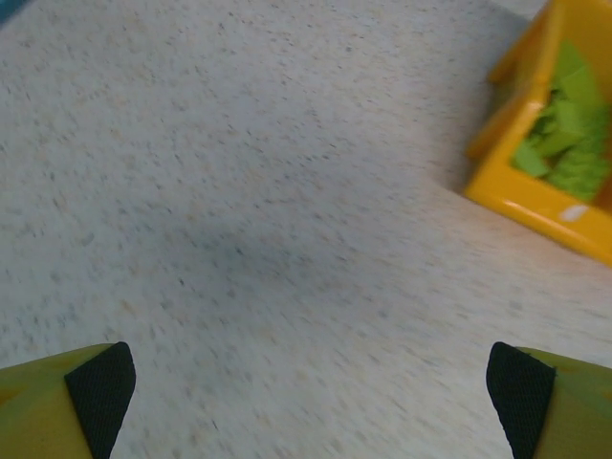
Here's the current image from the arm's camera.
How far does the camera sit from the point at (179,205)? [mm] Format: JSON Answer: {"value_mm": 227}
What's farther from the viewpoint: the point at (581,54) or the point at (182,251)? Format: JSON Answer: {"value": "point at (581,54)"}
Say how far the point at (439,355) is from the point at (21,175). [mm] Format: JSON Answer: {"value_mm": 269}
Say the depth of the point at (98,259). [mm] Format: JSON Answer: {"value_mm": 206}
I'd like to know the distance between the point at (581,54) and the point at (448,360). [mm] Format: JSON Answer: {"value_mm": 266}
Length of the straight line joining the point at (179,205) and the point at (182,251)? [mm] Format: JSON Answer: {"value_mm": 30}
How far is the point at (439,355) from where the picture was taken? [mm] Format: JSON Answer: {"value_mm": 223}
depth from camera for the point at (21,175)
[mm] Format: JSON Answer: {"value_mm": 215}
